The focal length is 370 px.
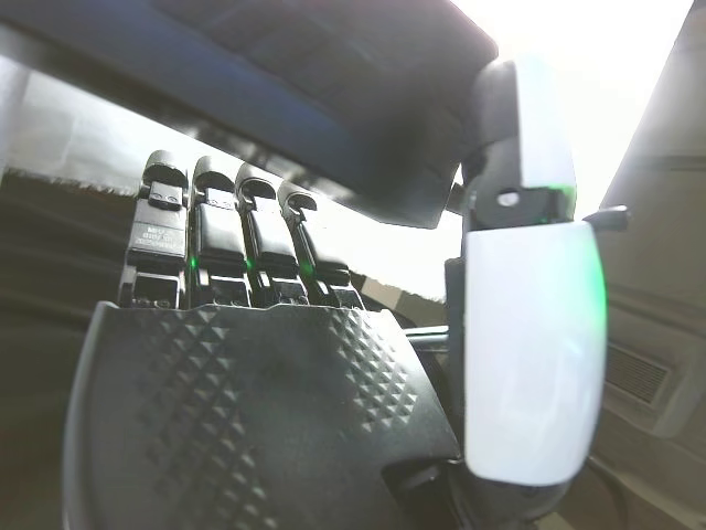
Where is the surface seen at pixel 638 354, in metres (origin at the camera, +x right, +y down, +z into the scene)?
(1.214, 0.282, 1.599)

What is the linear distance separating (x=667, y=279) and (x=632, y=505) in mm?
1022

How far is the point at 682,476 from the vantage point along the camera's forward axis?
1502 mm

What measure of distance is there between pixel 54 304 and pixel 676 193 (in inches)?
79.81

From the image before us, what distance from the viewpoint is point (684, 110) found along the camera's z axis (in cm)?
144.1

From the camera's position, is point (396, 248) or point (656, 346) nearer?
point (396, 248)

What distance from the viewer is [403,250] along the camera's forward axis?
519 mm

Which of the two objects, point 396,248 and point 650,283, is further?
point 650,283

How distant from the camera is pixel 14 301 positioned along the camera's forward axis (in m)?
0.493

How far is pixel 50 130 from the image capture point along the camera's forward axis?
337mm

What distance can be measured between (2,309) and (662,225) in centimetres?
206.2

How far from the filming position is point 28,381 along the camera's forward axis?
1.503ft

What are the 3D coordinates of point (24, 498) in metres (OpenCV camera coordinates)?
(-0.390, 0.238, 0.401)

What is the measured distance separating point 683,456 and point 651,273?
789 mm

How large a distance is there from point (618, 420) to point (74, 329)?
207.9 centimetres

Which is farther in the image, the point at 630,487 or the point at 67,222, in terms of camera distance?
the point at 630,487

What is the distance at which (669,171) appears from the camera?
149.1 centimetres

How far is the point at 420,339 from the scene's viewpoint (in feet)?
1.721

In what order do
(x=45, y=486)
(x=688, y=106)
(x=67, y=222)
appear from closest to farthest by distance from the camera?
(x=45, y=486) → (x=67, y=222) → (x=688, y=106)

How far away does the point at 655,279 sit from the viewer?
1.544 m

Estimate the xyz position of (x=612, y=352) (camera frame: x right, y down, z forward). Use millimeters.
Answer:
(1146, 284, 1673)

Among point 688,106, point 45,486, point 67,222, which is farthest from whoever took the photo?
point 688,106

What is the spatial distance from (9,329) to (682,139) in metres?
2.136
